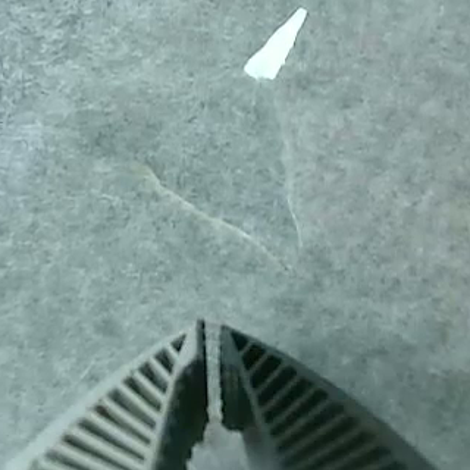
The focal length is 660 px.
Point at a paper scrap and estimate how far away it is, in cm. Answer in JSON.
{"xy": [276, 46], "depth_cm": 18.0}
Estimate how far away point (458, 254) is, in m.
0.162
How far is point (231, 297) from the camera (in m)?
0.161
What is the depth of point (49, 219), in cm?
16.8
